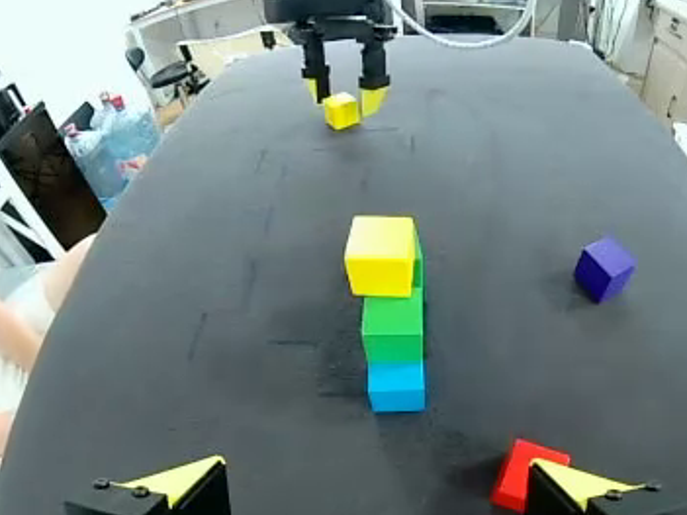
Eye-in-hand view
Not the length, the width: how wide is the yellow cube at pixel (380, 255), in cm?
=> 3.2
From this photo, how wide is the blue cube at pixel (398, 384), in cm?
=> 2.9
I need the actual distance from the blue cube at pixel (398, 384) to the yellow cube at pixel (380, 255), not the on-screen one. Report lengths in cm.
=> 7.0
